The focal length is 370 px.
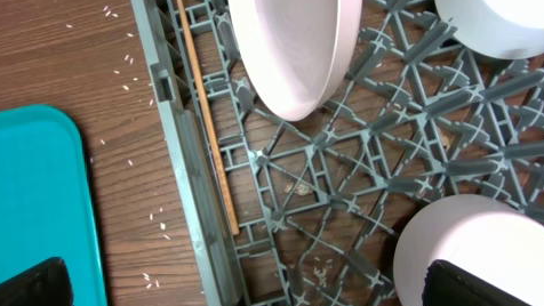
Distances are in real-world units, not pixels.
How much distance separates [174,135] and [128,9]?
0.194m

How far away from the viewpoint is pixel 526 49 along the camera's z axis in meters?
0.300

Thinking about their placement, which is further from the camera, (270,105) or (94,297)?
(94,297)

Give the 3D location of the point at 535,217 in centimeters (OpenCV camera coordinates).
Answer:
(21.5, 5.3, 31.9)

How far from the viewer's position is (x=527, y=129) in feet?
1.128

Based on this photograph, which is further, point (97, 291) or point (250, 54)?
point (97, 291)

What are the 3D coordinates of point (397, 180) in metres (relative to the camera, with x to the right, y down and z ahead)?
(0.108, 0.024, 0.332)

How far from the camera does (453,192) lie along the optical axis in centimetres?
33.7

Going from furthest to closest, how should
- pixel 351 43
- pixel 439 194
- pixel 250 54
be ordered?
pixel 439 194
pixel 250 54
pixel 351 43

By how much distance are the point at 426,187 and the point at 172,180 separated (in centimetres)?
23.5

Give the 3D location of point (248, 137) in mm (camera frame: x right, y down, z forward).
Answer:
(-23, -15, 351)

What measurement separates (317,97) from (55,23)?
30.8cm

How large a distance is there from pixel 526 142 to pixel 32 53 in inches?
19.23

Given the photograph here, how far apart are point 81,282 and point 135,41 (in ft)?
0.805

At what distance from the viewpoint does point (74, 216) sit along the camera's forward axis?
354mm

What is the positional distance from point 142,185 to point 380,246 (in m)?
0.231

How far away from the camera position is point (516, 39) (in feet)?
0.946

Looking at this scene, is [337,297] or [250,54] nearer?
[250,54]

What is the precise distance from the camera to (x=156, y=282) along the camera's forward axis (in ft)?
1.153

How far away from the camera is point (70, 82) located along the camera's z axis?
0.367m

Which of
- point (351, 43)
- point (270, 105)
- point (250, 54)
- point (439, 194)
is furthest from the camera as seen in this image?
point (439, 194)

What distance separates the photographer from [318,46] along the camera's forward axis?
0.810 feet

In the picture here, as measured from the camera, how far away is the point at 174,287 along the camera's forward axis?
35.1 centimetres
